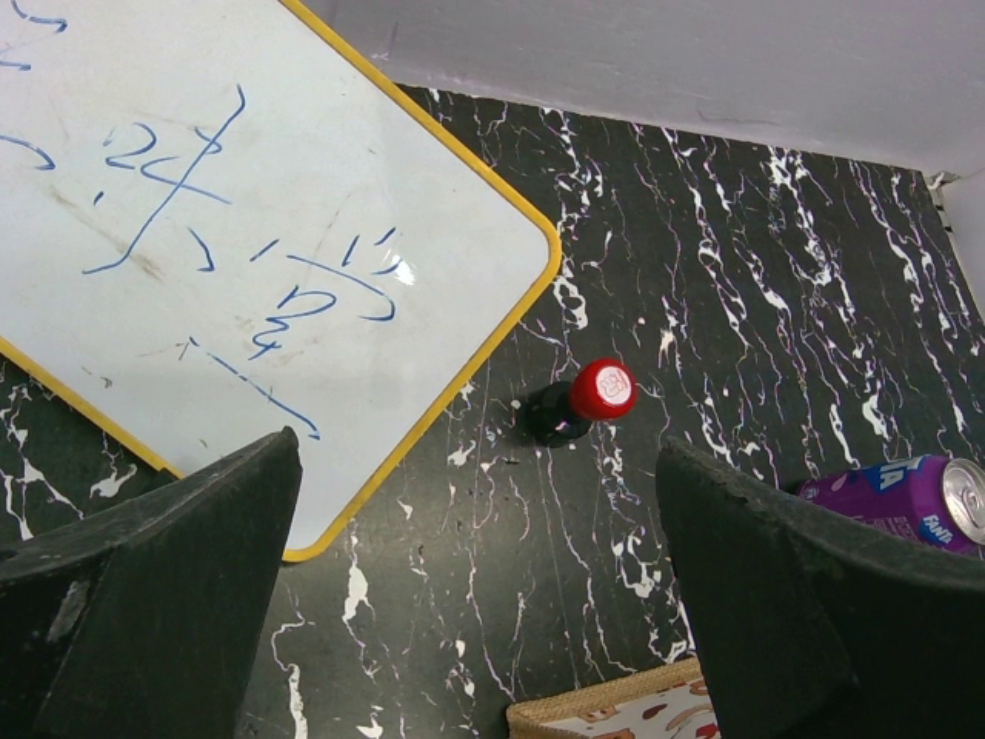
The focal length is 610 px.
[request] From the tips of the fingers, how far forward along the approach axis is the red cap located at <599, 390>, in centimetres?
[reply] 13.1 cm or so.
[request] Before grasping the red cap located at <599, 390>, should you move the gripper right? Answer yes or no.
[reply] yes
